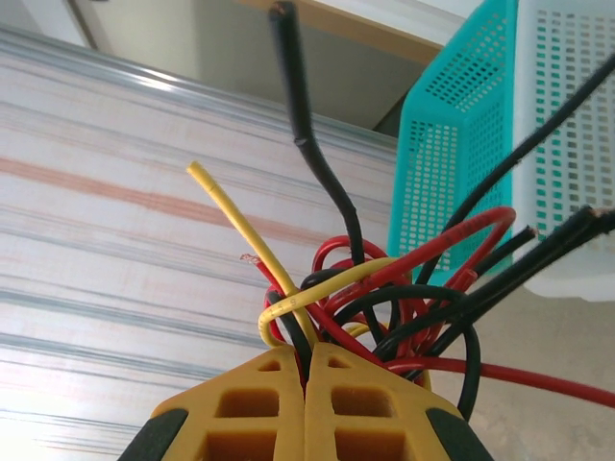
* **depth reading for the surface at [81, 406]:** 652 millimetres
* **the surface at [17, 317] z-depth:** 654 millimetres
* **3D distance between the surface at [206, 44] and the surface at [306, 245]:** 2778 millimetres
* **far object the surface at [206, 44] vs the surface at [306, 245]:** the surface at [206, 44]
* **spatial distance the surface at [435, 145] to the surface at [275, 178]:** 337 millimetres
* **the surface at [275, 178] depth:** 811 millimetres
